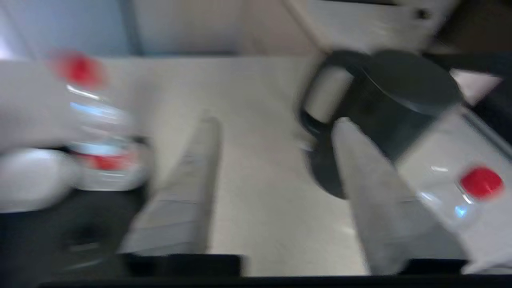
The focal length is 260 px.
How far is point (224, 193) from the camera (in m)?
0.39
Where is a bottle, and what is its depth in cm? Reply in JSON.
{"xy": [454, 199], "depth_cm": 25.9}
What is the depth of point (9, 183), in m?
0.31
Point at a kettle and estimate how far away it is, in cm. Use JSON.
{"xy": [402, 91], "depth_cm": 27.5}
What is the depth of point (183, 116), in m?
0.46
